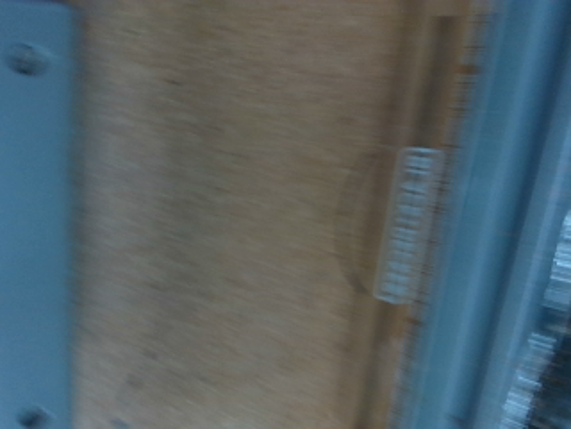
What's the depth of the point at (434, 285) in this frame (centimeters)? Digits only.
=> 22.1
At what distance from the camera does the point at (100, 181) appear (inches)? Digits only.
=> 8.2
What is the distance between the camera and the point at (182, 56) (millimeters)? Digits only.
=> 207
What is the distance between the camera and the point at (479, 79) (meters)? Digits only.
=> 0.194
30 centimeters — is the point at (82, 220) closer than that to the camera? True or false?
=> True
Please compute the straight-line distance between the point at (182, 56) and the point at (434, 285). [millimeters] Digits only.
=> 133
